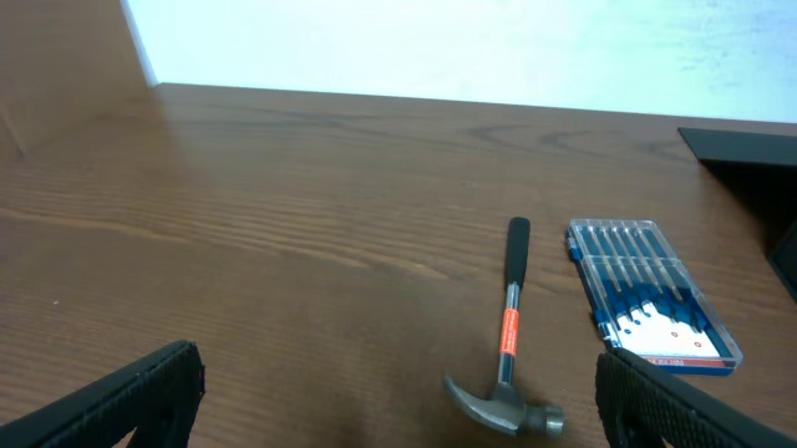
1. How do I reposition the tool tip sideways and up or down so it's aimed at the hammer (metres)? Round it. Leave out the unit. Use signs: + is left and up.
-0.05, -0.11
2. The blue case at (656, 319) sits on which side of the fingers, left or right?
right
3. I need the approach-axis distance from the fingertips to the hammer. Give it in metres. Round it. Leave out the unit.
0.08
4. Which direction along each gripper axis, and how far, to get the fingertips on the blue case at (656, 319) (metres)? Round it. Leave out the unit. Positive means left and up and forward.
-0.17, -0.10, 0.14
